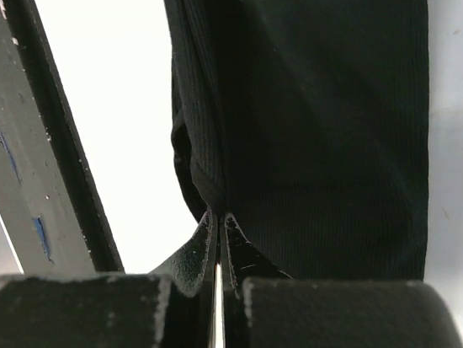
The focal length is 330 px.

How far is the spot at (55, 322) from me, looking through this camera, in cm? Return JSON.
{"answer_cm": 3.1}
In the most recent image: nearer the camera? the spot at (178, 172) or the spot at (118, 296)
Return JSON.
{"answer": "spot at (118, 296)"}
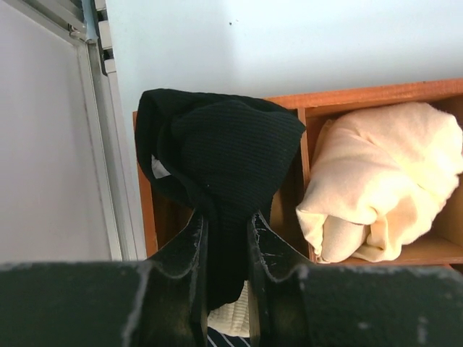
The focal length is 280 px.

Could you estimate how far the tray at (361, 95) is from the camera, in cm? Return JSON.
{"answer_cm": 13.7}
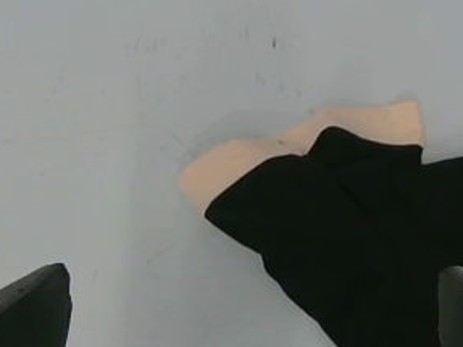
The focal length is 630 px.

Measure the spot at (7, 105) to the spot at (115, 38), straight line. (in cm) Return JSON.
{"answer_cm": 9.8}
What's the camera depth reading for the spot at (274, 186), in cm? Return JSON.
{"answer_cm": 39.6}
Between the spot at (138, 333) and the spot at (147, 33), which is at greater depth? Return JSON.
{"answer": "spot at (147, 33)"}
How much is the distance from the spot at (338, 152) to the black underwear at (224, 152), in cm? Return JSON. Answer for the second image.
{"answer_cm": 6.0}
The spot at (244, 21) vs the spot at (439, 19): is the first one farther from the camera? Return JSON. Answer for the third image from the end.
{"answer": true}
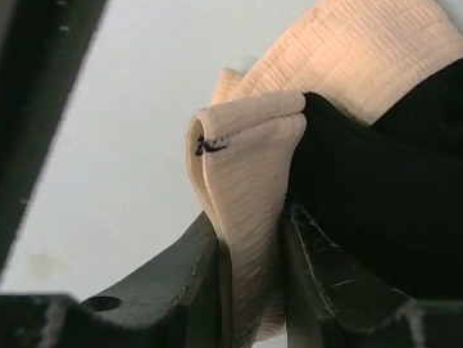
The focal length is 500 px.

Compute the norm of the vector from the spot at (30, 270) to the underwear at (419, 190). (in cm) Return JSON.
{"answer_cm": 17.1}
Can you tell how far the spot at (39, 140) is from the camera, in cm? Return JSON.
{"answer_cm": 20.8}
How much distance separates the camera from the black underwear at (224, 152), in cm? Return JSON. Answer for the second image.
{"answer_cm": 12.2}
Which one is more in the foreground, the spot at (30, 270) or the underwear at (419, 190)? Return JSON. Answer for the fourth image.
{"answer": "underwear at (419, 190)"}
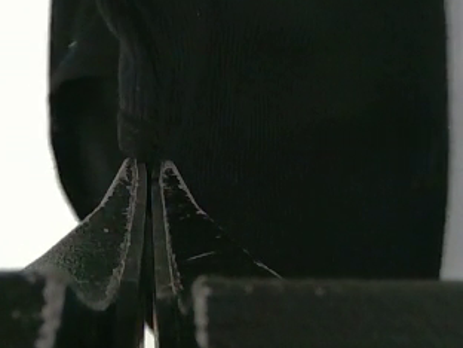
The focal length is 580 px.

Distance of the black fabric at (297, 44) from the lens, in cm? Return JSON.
{"answer_cm": 19.1}
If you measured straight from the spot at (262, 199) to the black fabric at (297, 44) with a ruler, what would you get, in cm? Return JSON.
{"answer_cm": 5.3}
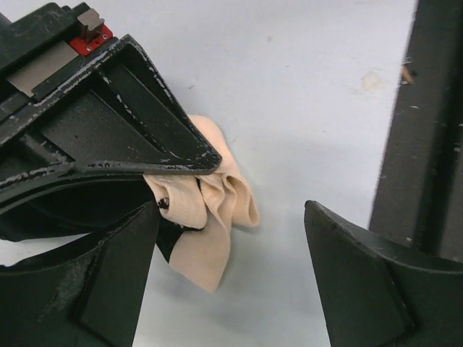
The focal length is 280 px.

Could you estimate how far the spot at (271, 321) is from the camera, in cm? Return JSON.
{"answer_cm": 17.5}
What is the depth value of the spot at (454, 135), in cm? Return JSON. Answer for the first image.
{"answer_cm": 14.2}
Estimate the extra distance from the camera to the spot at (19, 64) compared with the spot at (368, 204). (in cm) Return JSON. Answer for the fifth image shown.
{"answer_cm": 5.1}
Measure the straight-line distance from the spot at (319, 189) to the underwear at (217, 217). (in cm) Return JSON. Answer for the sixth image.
{"answer_cm": 6.6}
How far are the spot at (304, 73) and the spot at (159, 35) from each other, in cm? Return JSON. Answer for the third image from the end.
{"answer_cm": 5.9}
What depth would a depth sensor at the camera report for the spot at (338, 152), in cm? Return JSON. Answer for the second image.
{"answer_cm": 14.1}
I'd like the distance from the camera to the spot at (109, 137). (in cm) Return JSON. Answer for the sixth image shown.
{"answer_cm": 12.8}
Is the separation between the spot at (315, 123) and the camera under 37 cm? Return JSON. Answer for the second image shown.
{"answer": true}
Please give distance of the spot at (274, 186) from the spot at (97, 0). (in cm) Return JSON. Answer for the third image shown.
{"answer_cm": 22.6}
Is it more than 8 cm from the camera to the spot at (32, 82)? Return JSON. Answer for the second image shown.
{"answer": true}
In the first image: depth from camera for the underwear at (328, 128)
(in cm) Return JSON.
{"answer_cm": 15.9}
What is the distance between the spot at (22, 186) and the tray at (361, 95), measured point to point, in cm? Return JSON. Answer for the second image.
{"answer_cm": 19.2}
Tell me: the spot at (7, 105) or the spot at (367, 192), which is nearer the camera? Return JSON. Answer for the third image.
{"answer": "spot at (367, 192)"}
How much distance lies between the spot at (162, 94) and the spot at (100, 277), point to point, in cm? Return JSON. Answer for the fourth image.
{"answer_cm": 8.2}
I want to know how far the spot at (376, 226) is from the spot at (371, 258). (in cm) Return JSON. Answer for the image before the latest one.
{"answer_cm": 1.1}
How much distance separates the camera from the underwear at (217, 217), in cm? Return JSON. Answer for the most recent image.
{"answer_cm": 17.2}
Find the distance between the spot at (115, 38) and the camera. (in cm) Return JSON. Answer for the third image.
{"answer_cm": 49.5}
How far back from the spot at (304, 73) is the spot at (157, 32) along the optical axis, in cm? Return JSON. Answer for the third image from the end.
{"answer_cm": 3.3}
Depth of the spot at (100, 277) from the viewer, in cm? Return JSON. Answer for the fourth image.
{"answer_cm": 20.7}
